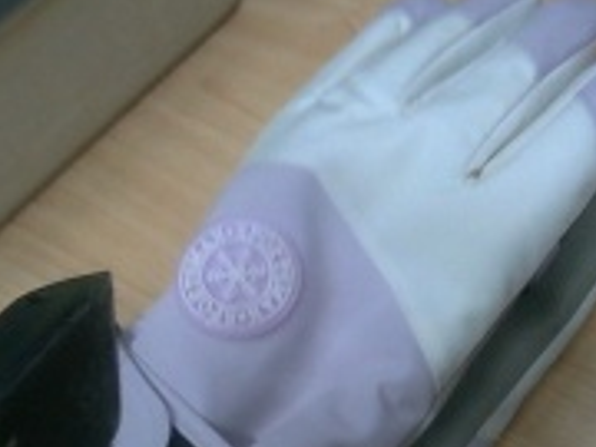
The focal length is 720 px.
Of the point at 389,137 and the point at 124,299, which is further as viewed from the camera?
the point at 124,299

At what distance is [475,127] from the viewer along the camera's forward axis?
18.4cm

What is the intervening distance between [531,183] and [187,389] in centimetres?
9.6

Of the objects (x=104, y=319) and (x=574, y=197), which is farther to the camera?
(x=574, y=197)

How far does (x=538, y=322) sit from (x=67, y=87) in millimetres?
220

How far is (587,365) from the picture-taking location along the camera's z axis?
212 mm

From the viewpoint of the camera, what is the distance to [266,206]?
17.9 cm

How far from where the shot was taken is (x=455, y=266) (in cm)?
16.8

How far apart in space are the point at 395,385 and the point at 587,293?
0.083m

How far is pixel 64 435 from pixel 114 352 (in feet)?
0.054

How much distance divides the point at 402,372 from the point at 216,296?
47 mm

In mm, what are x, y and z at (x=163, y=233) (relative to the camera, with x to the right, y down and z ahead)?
(-54, 5, 295)

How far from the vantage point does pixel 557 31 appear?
0.196 meters

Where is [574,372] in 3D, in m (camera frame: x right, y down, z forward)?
(0.084, 0.045, 0.212)

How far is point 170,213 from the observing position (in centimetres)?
30.1

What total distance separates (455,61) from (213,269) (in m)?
0.087

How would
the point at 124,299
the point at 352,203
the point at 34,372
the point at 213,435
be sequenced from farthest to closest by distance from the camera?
the point at 124,299 > the point at 352,203 > the point at 213,435 > the point at 34,372

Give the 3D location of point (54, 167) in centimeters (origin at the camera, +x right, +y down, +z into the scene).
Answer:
(-10.9, -2.5, 33.2)

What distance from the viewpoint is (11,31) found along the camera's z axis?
28.7 centimetres

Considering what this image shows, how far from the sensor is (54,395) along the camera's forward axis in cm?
7.7

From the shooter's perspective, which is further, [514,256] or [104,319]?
[514,256]

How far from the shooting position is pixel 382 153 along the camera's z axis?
0.186 m

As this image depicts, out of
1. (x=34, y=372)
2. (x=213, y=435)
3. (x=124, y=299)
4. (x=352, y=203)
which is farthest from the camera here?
(x=124, y=299)
